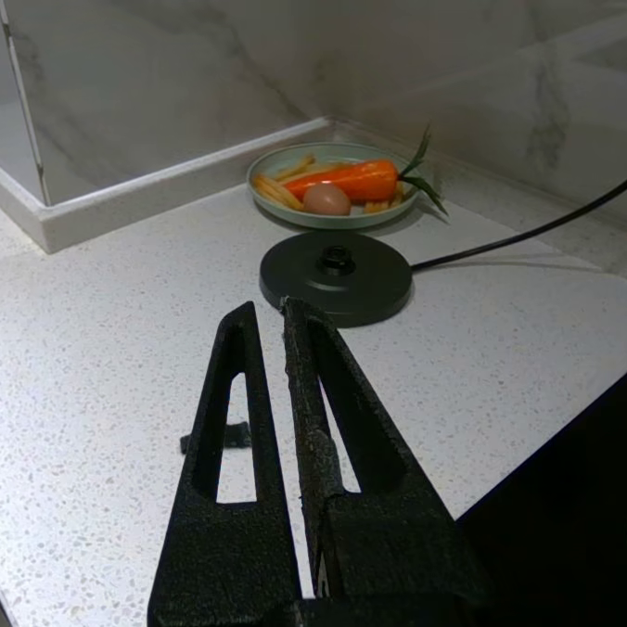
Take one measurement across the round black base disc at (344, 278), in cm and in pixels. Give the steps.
Real size: about 13.9 cm
Endpoints: (265, 254), (408, 298)
Size in the image = sqrt((408 - 265)^2 + (298 - 254)^2) = 150 px
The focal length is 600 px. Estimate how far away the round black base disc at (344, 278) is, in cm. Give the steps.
Depth = focal length * real size / size in the image = 600 * 13.9 / 150 = 55.6 cm
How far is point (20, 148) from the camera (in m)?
0.591
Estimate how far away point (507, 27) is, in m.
0.532
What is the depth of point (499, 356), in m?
0.472
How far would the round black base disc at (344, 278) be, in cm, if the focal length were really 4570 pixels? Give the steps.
Depth = focal length * real size / size in the image = 4570 * 13.9 / 150 = 423.5 cm
